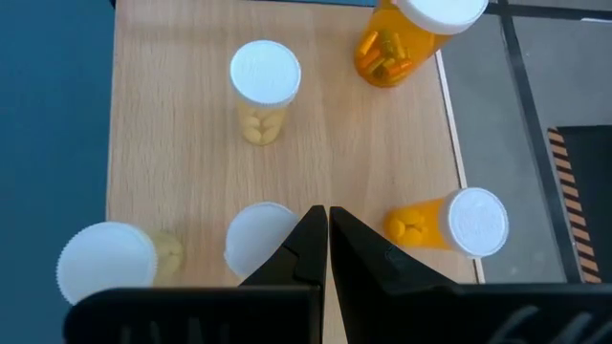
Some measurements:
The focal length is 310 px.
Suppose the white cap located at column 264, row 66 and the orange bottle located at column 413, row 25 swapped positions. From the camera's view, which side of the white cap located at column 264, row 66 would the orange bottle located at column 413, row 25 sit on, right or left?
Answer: left
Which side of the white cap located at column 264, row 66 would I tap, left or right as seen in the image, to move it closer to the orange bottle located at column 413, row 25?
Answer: left
